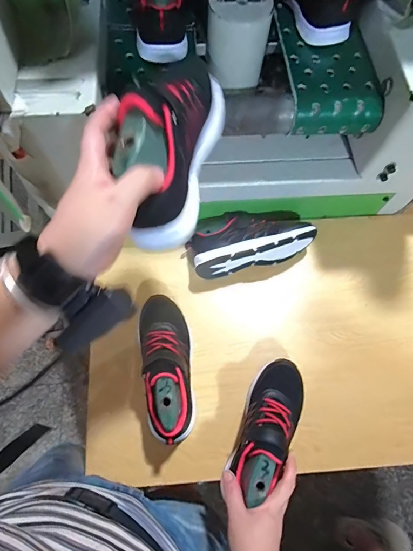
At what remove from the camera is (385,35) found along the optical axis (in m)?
0.51

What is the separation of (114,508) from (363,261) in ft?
2.00

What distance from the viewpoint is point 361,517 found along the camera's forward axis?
4.164 feet

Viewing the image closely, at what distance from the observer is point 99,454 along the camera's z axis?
1.818ft

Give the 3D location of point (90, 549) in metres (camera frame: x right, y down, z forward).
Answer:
(-0.105, 0.248, 0.304)

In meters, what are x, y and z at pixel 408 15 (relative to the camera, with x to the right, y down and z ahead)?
(0.302, -0.388, 0.516)

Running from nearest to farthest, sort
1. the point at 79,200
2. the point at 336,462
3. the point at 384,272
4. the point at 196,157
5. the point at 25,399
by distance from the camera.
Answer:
the point at 79,200 < the point at 196,157 < the point at 336,462 < the point at 384,272 < the point at 25,399

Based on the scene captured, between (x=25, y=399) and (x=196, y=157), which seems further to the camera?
(x=25, y=399)

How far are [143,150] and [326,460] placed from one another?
550 millimetres

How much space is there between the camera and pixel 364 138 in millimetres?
603

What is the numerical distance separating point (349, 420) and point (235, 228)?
1.305 ft

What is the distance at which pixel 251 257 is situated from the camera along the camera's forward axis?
639 millimetres

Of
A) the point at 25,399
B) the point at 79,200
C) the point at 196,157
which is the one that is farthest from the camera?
the point at 25,399

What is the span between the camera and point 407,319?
0.66 meters

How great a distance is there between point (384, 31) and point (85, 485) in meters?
0.76

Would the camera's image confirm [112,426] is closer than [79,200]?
No

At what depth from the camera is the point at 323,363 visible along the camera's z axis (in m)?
0.64

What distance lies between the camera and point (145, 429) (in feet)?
1.87

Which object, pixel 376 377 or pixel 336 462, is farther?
pixel 376 377

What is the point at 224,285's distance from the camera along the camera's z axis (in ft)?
2.22

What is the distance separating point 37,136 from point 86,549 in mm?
483

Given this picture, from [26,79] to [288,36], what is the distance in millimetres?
417

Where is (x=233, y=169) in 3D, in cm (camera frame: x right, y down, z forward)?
(4.8, -18.7, 60.4)
